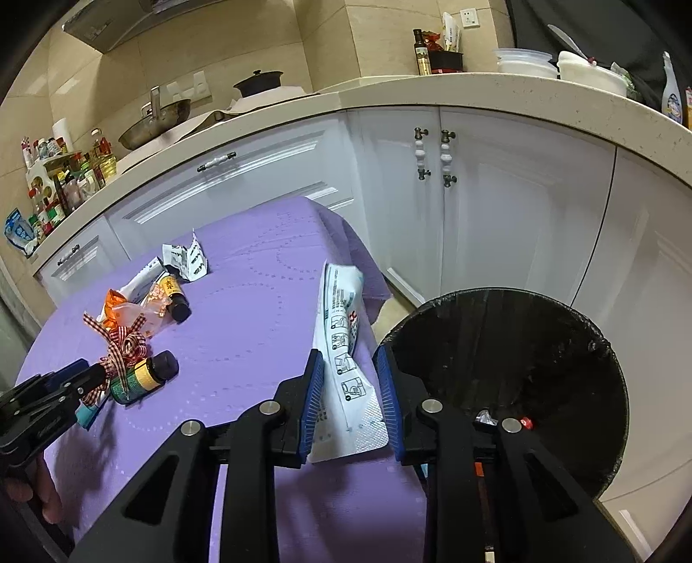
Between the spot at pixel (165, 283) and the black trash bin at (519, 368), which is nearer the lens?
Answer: the spot at pixel (165, 283)
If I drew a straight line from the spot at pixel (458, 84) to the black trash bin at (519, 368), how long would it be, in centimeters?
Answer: approx. 44.1cm
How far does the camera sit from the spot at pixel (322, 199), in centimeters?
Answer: approx. 85.1cm
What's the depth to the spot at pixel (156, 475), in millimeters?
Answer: approx. 42mm
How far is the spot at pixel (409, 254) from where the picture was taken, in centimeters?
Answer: approx. 80.3cm
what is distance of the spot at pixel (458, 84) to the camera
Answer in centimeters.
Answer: approx. 30.7cm
